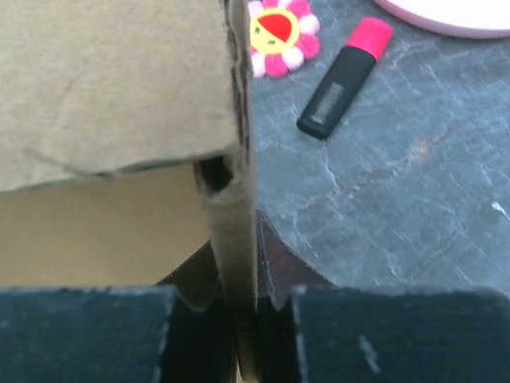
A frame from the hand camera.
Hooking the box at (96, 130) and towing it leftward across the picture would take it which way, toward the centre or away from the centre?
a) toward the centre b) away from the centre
b
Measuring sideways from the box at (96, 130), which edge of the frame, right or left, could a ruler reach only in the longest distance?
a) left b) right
b
